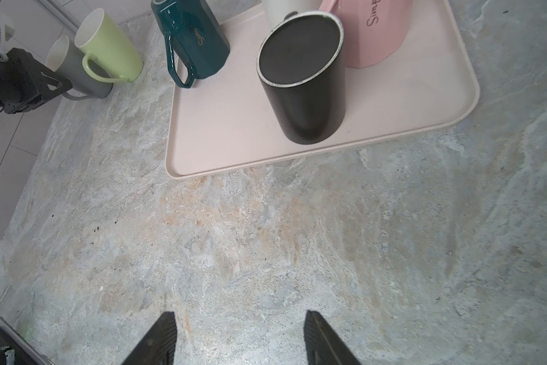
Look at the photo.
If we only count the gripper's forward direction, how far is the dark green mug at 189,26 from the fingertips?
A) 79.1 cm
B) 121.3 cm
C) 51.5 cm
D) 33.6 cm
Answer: D
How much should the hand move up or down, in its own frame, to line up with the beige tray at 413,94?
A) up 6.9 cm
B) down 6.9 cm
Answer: A
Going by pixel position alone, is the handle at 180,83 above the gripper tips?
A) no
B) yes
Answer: B
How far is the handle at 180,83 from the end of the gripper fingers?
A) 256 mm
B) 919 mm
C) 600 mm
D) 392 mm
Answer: D
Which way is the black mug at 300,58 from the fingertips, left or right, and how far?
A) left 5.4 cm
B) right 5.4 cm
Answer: B
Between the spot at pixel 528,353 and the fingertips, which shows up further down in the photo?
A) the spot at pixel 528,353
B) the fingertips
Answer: A
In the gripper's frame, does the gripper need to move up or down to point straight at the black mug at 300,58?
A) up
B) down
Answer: A
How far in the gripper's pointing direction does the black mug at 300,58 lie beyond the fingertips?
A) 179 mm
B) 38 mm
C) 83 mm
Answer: A
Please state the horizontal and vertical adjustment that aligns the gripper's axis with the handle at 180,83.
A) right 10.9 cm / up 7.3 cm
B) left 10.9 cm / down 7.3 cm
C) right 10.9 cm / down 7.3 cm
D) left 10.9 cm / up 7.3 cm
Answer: D
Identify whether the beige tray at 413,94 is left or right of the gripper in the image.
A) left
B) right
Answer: B
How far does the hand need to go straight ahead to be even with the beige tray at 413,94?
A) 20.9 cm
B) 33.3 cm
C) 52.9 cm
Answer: A
